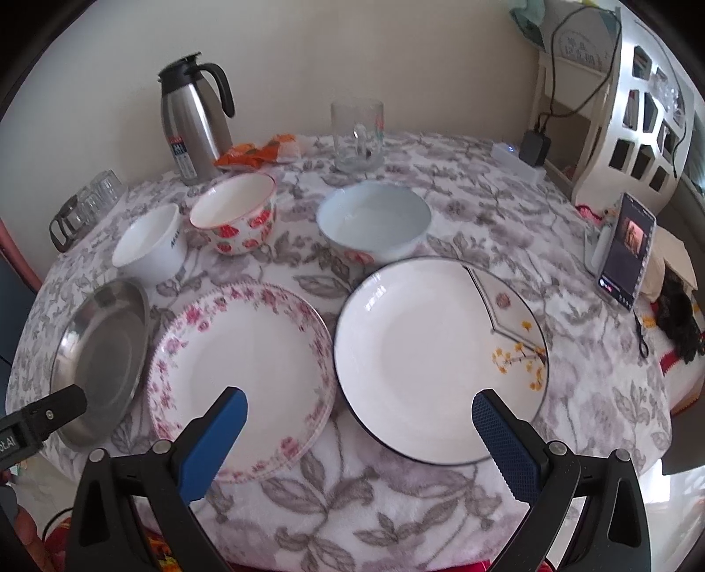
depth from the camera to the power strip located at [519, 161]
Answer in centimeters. around 38 cm
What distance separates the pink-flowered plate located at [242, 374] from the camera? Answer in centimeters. around 22 cm
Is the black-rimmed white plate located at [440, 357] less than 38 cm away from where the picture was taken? yes
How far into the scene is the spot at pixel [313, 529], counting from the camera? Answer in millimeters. around 150 mm
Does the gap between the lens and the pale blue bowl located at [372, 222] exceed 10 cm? yes
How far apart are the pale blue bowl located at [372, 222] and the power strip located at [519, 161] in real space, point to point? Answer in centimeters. around 36 cm
